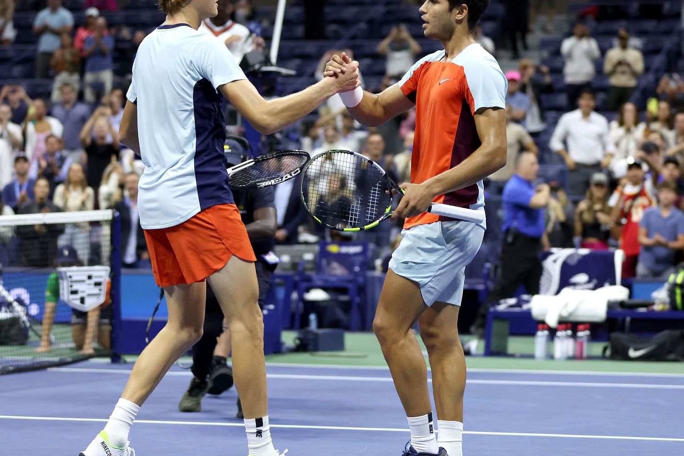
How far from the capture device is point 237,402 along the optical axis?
311 inches

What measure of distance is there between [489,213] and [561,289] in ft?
7.03

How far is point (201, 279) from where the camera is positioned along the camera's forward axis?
5048 mm

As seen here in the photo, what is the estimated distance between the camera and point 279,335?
1182cm

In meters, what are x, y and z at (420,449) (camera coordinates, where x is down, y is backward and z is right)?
(0.94, -5.07, 0.33)

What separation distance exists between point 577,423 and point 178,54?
3.59 meters

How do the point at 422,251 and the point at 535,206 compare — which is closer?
the point at 422,251

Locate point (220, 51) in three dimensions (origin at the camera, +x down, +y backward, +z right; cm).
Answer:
(-74, -498, -51)

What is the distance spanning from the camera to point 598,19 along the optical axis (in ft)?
68.6

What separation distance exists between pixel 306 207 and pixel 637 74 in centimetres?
1367

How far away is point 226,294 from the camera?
16.5 feet

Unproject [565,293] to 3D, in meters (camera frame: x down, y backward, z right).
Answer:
(0.65, -11.84, 2.22)

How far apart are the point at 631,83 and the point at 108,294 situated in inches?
389

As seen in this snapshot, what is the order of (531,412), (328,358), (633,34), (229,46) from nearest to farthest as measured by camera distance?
(531,412) → (229,46) → (328,358) → (633,34)

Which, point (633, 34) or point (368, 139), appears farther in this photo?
point (633, 34)

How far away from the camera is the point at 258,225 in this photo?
7510mm

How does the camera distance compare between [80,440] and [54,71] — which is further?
[54,71]

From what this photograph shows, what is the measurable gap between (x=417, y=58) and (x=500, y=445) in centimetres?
1383

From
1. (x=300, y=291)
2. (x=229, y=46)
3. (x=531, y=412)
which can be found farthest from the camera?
(x=300, y=291)

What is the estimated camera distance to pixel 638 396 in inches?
336

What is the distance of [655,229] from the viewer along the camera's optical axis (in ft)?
43.9

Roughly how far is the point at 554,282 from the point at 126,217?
556cm

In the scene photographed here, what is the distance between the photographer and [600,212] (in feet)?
46.7
